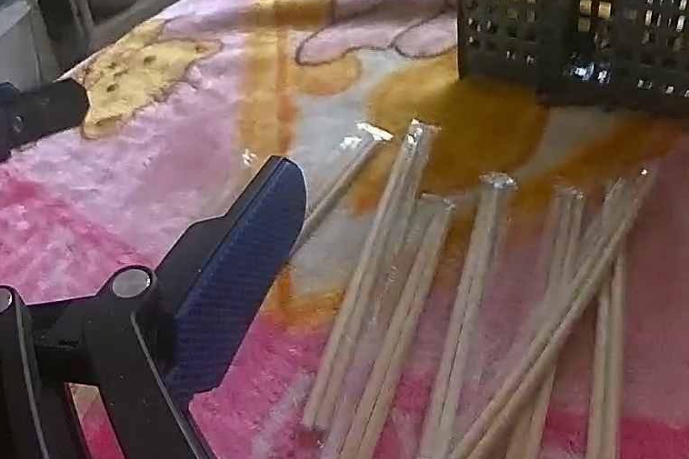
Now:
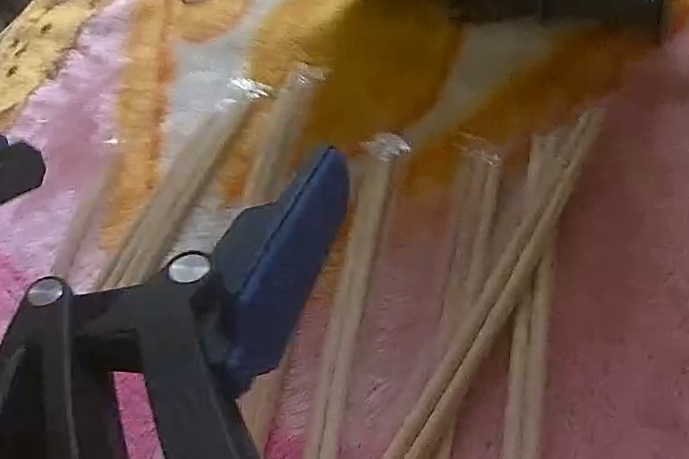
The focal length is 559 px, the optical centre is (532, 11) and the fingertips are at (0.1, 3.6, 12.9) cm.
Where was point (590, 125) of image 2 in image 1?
[649, 176]
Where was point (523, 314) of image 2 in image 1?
[604, 293]
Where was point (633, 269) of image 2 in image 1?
[681, 267]
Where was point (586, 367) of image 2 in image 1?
[651, 329]
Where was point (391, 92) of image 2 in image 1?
[491, 148]
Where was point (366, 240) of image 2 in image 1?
[485, 241]
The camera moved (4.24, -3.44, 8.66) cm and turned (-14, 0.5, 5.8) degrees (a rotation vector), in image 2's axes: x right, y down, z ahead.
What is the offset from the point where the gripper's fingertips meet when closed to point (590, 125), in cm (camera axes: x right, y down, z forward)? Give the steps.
Match in image 1: (649, 176)
Lens distortion: too large to triangulate
Depth by eye ≈ 22.2 cm
Right of the camera = (x − centre x) × depth / focal length = (590 − 532) × 22.2 / 559 = 2.3 cm
Down from the camera = (y − centre y) × depth / focal length = (125 − 11) × 22.2 / 559 = 4.5 cm
From the fingertips = (right, down, depth) − fingertips = (2.3, 4.5, 22.2) − (0.1, 3.6, 12.9) = (2.2, 0.9, 9.3) cm
Would closing now pinch that exact spot? no
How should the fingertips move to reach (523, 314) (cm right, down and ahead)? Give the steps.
Match in image 1: (604, 293)
Lens distortion: noticeable, but triangulation still works here
With the camera's turn undone = (604, 293) rotated by (14, -0.5, -5.8) degrees = (612, 130)
Parallax in y = 130 − 314 = -184 px
Pixels from centre = 130 − 11 = 119 px
Depth = (focal length × move down − pixels from centre × move ahead) / parallax = (559 × (-3.44) − 119 × 8.66) / (-184) = (-1922.96 − 1030.54) / (-184) = -2953.5 / (-184) = 16.1 cm
Right of the camera ≈ -0.3 cm
Down from the camera ≈ 9.8 cm
From the fingertips = (right, down, depth) − fingertips = (-0.3, 9.8, 16.1) − (0.1, 3.6, 12.9) = (-0.4, 6.2, 3.2) cm
Would closing now pinch that exact spot? no
